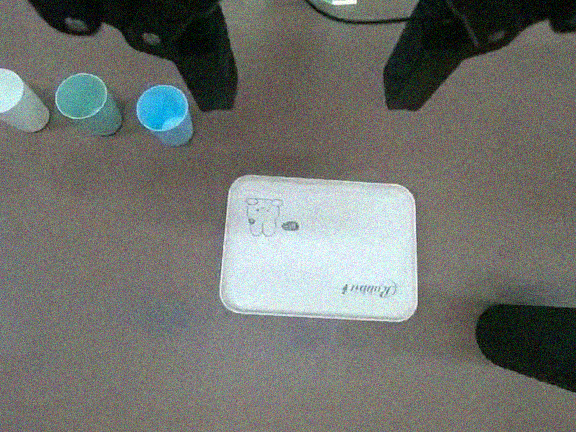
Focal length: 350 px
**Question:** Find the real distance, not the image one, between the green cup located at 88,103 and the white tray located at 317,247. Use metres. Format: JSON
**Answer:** {"result_m": 0.436}

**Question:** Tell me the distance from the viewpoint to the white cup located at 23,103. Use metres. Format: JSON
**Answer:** {"result_m": 0.522}

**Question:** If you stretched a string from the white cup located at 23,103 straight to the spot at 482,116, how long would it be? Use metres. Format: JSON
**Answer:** {"result_m": 0.758}

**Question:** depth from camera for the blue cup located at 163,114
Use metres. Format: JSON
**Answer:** {"result_m": 0.577}

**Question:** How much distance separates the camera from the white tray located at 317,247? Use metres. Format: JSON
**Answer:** {"result_m": 0.562}

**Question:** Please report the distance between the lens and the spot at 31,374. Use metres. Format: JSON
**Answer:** {"result_m": 0.508}

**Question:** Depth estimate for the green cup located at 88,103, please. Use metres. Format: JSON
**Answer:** {"result_m": 0.556}

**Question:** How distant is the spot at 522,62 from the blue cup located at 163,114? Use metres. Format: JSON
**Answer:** {"result_m": 0.664}

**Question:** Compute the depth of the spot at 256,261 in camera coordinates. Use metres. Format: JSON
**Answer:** {"result_m": 0.554}

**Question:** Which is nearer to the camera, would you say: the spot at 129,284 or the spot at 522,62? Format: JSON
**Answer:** {"result": "spot at 129,284"}

